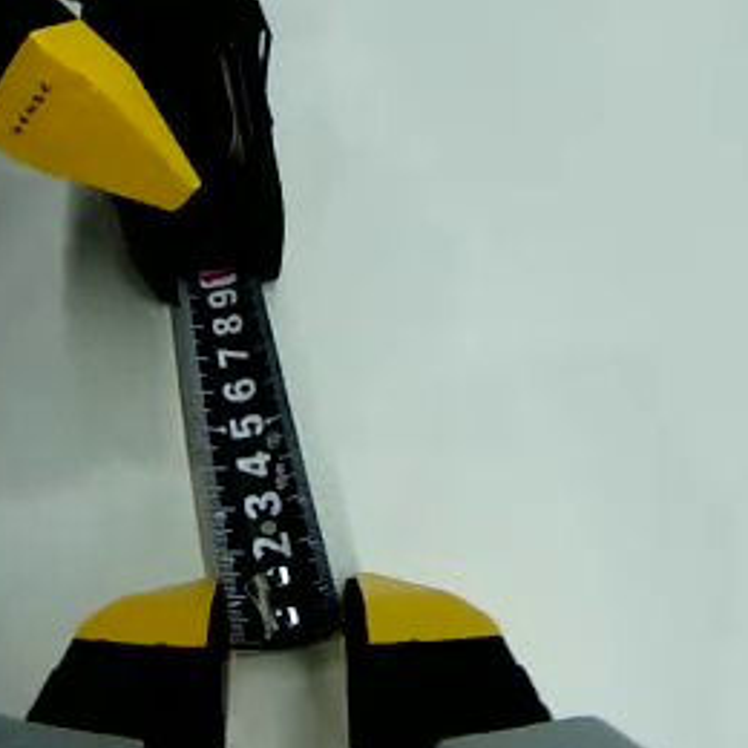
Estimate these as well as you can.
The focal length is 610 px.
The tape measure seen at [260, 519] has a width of 2.4 centimetres.
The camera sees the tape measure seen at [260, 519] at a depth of 12.5 centimetres.
